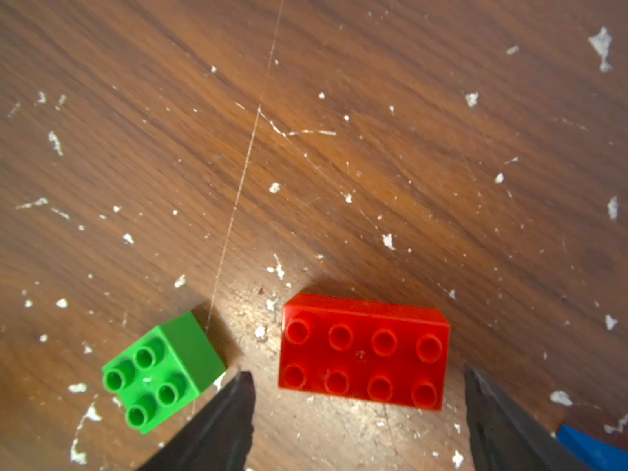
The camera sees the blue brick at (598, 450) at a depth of 0.090 m.
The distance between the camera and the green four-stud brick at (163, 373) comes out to 0.116 m.
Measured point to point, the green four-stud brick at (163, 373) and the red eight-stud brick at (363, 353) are 0.082 m apart.
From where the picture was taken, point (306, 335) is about 0.100 m away.
